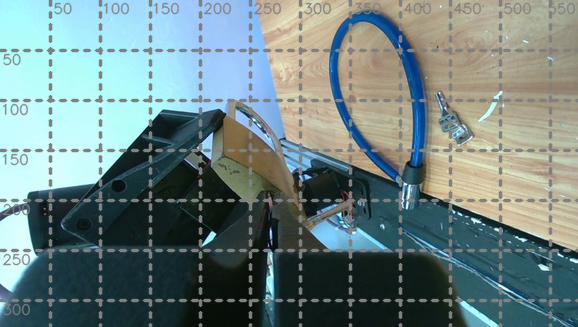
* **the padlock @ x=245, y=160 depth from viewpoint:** 15.2 cm.
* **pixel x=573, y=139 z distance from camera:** 20.3 cm.
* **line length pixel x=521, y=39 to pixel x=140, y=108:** 70.5 cm.
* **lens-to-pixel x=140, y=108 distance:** 68.9 cm.
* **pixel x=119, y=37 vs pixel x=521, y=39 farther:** Pixel x=119, y=37.
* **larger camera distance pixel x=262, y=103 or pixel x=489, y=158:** Pixel x=262, y=103.
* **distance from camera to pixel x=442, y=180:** 32.5 cm.
